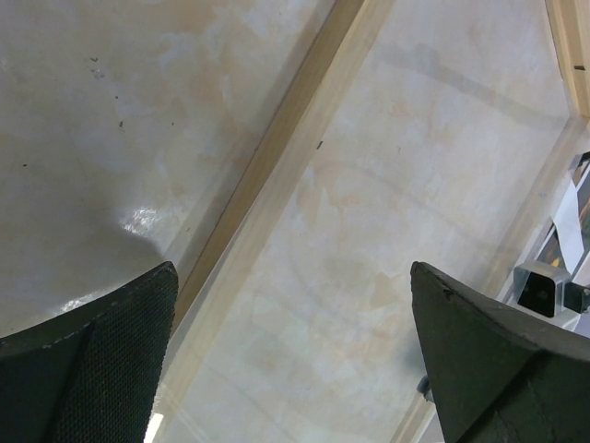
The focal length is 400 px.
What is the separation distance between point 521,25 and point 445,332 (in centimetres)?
24.6

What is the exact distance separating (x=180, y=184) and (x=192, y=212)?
13mm

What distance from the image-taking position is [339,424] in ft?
1.00

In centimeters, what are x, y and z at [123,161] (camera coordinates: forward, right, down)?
(13.1, -5.6, -2.0)

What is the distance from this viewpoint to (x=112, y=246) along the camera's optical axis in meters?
0.14

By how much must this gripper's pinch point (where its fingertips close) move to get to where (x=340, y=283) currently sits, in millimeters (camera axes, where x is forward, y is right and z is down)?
(88, 27, 18)

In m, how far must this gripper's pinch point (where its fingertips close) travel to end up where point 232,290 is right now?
0.05

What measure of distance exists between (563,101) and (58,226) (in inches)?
16.29

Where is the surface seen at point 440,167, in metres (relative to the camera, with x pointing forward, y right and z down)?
(0.263, 0.096, -0.036)

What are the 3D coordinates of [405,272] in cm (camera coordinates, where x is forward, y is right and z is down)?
(28.4, 7.8, 3.6)

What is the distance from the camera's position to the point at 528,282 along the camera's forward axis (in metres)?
0.37

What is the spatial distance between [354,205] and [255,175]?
0.233 ft

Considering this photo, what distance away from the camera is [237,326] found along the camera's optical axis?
7.62 inches

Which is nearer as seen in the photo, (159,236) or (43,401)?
(43,401)

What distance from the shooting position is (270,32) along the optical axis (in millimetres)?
148

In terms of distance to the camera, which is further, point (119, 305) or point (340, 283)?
point (340, 283)

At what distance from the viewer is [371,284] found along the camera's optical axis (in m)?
0.26

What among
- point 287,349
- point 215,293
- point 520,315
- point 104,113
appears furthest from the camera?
point 287,349

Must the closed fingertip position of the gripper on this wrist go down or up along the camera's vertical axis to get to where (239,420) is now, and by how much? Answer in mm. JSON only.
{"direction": "down", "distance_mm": 92}

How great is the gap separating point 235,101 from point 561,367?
127mm

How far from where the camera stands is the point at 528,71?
11.60 inches

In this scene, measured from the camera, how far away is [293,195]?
0.19 m

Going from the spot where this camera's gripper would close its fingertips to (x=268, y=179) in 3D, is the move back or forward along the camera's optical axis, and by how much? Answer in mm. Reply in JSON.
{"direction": "forward", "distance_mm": 22}

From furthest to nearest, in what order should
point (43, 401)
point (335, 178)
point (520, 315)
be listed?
point (335, 178), point (520, 315), point (43, 401)

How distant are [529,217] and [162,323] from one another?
40.6 cm

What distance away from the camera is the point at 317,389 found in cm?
26.5

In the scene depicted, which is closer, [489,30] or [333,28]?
[333,28]
